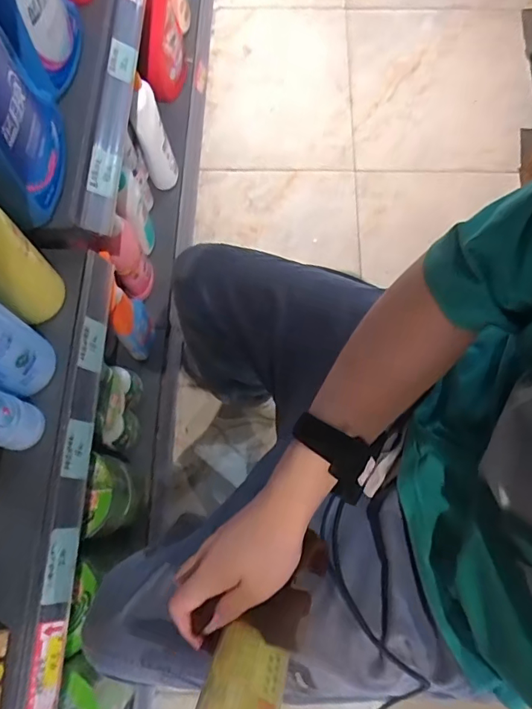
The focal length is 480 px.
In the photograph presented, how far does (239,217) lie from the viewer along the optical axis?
4.095 feet

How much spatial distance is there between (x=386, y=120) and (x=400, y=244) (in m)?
0.401

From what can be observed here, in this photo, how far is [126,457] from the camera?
2.940 ft

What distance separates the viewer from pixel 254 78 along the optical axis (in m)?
1.254

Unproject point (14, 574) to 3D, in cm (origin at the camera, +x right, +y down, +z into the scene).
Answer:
(-29.1, 25.4, 55.8)

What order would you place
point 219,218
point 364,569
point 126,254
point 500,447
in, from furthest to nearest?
point 219,218 > point 126,254 > point 364,569 > point 500,447

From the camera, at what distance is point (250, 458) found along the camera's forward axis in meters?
1.071

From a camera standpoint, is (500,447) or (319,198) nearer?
(500,447)

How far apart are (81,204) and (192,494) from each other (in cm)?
61.2

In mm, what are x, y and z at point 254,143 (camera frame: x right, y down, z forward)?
(-32, -575, 1312)

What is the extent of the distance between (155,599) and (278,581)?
19.2 centimetres

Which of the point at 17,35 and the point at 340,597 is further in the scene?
the point at 17,35

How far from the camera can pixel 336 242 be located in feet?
4.010

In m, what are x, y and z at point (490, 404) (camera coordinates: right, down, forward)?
(0.206, 0.046, 0.444)

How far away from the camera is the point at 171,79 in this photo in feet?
3.734

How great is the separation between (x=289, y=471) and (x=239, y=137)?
3.828 ft

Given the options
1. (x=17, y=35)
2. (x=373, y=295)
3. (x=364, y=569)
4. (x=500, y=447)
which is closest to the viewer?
(x=500, y=447)

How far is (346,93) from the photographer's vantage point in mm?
1309

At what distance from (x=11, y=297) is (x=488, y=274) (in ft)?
1.676

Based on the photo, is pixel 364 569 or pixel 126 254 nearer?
pixel 364 569

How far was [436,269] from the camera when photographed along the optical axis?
34.7 centimetres

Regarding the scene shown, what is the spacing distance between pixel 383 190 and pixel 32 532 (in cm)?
105.8

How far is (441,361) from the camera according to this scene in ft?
1.204
